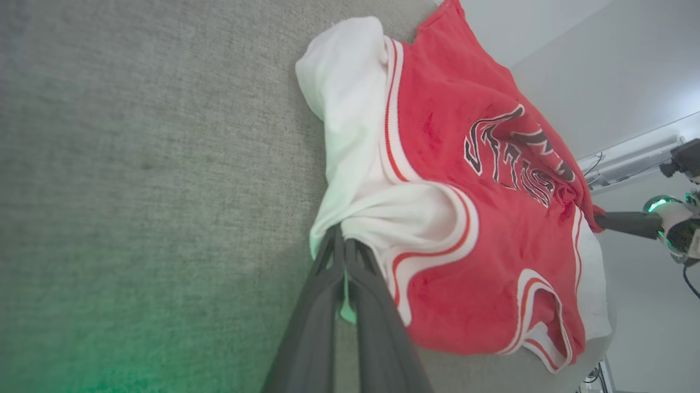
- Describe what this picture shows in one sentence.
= A dark gripper pinches the white part of a red and white jersey on a grey surface, with another robot arm visible at the right.
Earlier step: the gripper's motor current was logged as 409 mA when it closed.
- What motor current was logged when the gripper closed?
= The logged motor current was 409 mA.
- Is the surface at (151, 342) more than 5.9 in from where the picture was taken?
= no
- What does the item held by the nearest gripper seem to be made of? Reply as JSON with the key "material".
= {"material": "fabric"}
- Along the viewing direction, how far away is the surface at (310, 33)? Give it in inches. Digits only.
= 5.3
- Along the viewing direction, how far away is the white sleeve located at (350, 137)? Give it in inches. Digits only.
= 4.3
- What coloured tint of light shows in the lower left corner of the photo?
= A green tint
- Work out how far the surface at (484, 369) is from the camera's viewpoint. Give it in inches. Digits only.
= 6.3
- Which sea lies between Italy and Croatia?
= The Adriatic Sea
